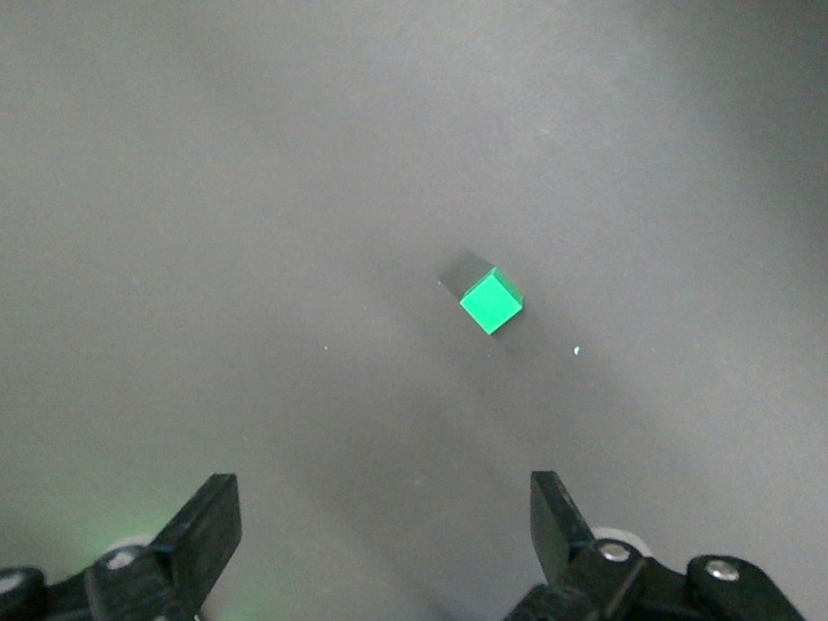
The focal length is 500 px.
- fingertip-to-green cube seen at (493,300) distance: 24.9 cm
